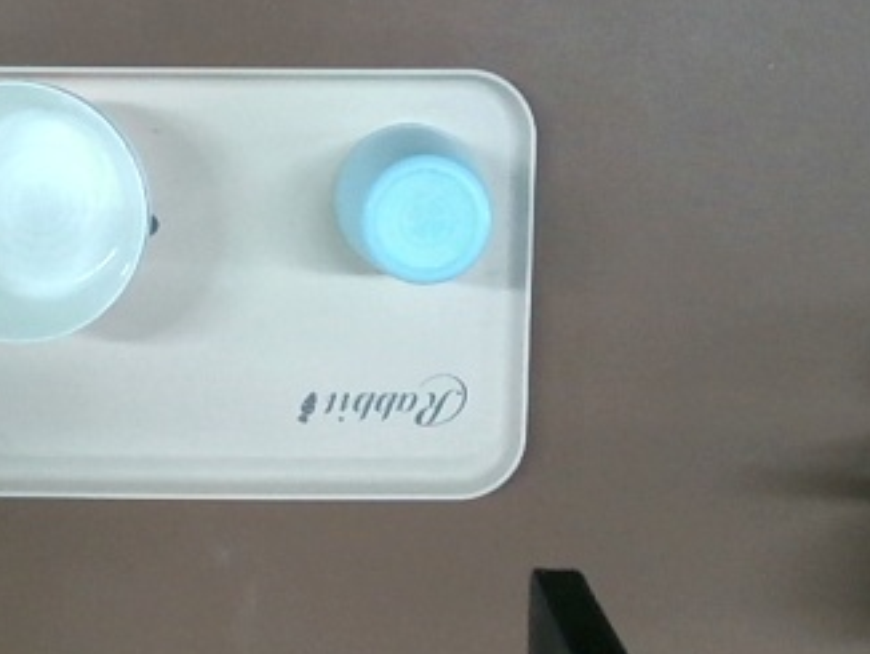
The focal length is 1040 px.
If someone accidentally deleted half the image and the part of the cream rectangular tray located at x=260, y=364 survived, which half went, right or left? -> right
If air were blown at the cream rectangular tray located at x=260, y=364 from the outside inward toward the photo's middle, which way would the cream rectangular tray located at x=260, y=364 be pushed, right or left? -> right
